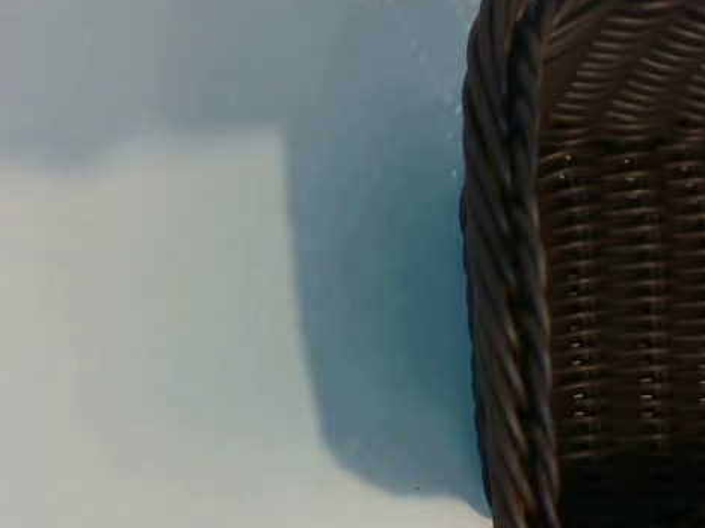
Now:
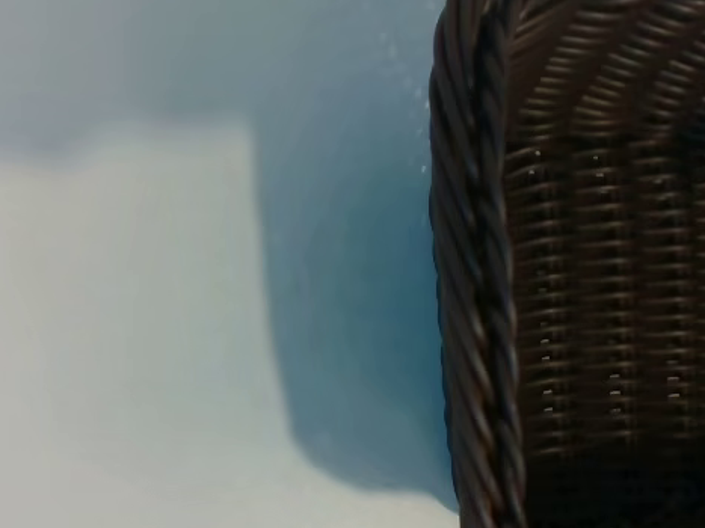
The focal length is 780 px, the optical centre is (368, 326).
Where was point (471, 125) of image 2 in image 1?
[505, 131]
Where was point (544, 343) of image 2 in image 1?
[574, 347]
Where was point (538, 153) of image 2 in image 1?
[569, 157]
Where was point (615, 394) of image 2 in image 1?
[646, 398]
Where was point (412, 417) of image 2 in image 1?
[442, 420]
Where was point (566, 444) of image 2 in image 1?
[597, 448]
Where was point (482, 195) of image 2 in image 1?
[515, 200]
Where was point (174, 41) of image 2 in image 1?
[208, 50]
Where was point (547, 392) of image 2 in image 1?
[577, 397]
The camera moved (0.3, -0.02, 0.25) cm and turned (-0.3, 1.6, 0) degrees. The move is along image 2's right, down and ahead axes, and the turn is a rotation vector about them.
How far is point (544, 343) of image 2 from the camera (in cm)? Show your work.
In image 1: (574, 347)
Lens distortion: small
With the camera's turn undone = (574, 347) rotated by (0.3, -1.6, 0) degrees = (551, 343)
Disparity in x = 551 - 544 = 7 px, too small to triangulate
Depth ≈ 28.7 cm
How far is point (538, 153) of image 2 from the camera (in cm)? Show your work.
In image 1: (569, 157)
Lens distortion: small
With the camera's turn undone = (569, 157) rotated by (0.3, -1.6, 0) degrees = (546, 154)
Disparity in x = 546 - 538 = 8 px, too small to triangulate
Depth ≈ 27.9 cm
